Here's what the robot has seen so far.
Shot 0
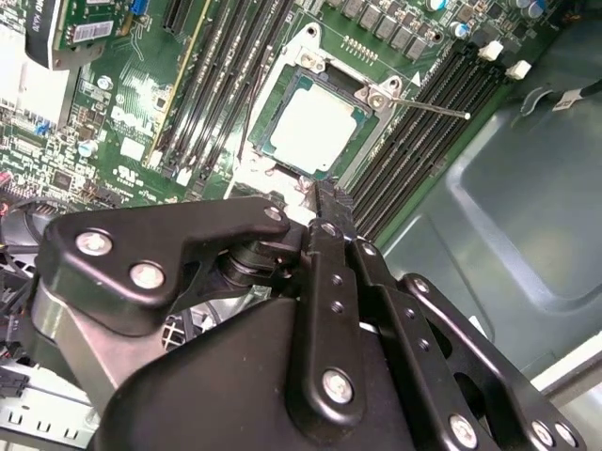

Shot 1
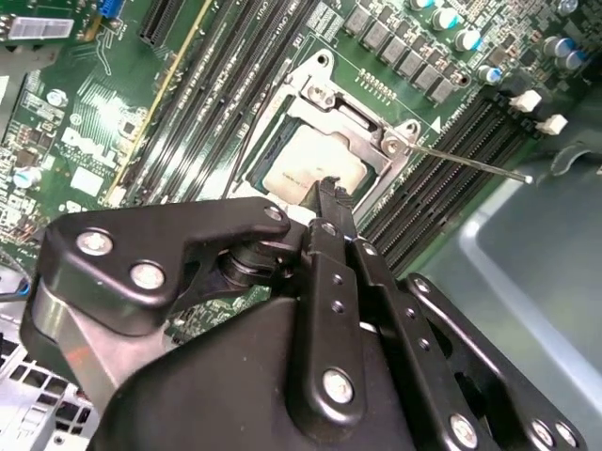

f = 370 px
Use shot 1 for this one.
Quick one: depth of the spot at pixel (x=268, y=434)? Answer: About 5.8 centimetres.
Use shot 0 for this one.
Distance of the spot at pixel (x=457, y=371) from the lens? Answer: About 10.6 centimetres.
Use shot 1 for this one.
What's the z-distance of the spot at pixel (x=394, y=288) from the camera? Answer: About 11.0 centimetres.
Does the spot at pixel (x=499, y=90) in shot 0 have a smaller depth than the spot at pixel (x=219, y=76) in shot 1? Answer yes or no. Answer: No.
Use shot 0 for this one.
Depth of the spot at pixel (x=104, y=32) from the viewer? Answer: About 17.3 centimetres.
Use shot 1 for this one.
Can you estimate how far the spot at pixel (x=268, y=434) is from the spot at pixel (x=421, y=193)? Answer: About 16.6 centimetres.
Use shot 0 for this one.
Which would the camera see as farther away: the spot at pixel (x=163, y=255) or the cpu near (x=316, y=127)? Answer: The cpu near (x=316, y=127).
